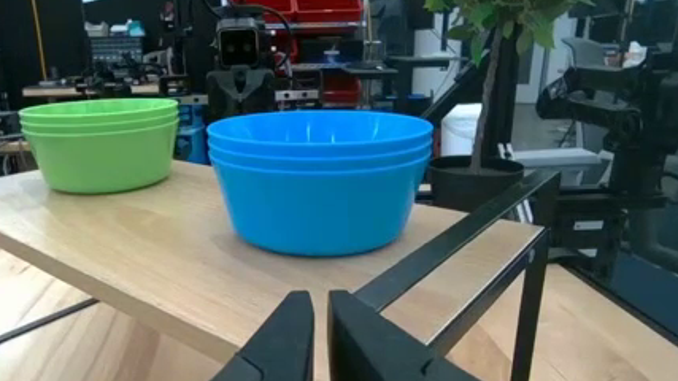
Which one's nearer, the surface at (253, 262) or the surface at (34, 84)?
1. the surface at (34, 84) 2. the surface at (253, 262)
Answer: 2. the surface at (253, 262)
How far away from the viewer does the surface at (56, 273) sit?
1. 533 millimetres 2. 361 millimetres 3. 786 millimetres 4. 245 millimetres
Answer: 4. 245 millimetres
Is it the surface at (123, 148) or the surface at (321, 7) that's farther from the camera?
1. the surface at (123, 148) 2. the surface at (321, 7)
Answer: 2. the surface at (321, 7)
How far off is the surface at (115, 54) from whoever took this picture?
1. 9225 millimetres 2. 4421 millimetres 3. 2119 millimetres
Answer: 2. 4421 millimetres
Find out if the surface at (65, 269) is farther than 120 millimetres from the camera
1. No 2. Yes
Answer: 2. Yes
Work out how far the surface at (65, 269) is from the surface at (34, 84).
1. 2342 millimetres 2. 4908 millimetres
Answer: 2. 4908 millimetres
